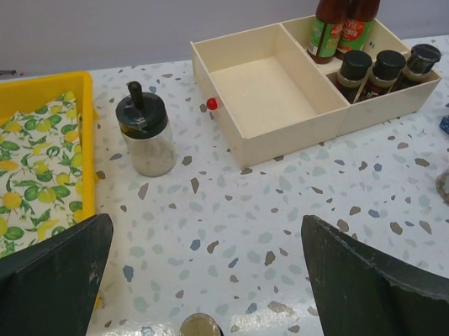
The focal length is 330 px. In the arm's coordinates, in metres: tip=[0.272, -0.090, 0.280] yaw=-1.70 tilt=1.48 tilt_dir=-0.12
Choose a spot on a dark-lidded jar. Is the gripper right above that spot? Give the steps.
Dark-lidded jar: at (140, 112)
Where the gripper would land: (218, 333)
Gap right in the image: about -0.094 m
Gap up in the image: about 0.227 m
Image right, in the arm's axes = (cos(yaw), sin(yaw)) = (cos(-1.70), sin(-1.70)) = (-0.129, -0.992)
Image up, in the arm's axes = (-sin(yaw), cos(yaw)) = (0.992, -0.129)
Move = gap right * image right + gap up * image up = -0.094 * (-0.129, -0.992) + 0.227 * (0.992, -0.129) = (0.237, 0.064) m
Target = tip + move = (0.272, -0.090) + (0.237, 0.064) = (0.509, -0.026) m
Length of the move = sqrt(0.237^2 + 0.064^2) = 0.245 m
Lined up (within 0.02 m)? 0.245 >= 0.02, so no
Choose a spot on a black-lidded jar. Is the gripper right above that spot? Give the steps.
Black-lidded jar: at (356, 63)
Where the gripper would land: (218, 333)
Gap right in the image: about 0.196 m
Gap up in the image: about 0.324 m
Image right, in the arm's axes = (cos(yaw), sin(yaw)) = (cos(-1.70), sin(-1.70)) = (-0.129, -0.992)
Image up, in the arm's axes = (-sin(yaw), cos(yaw)) = (0.992, -0.129)
Move = gap right * image right + gap up * image up = 0.196 * (-0.129, -0.992) + 0.324 * (0.992, -0.129) = (0.296, -0.236) m
Target = tip + move = (0.272, -0.090) + (0.296, -0.236) = (0.568, -0.326) m
Length of the move = sqrt(0.296^2 + (-0.236)^2) = 0.379 m
Lined up (within 0.02 m)? 0.379 >= 0.02, so no
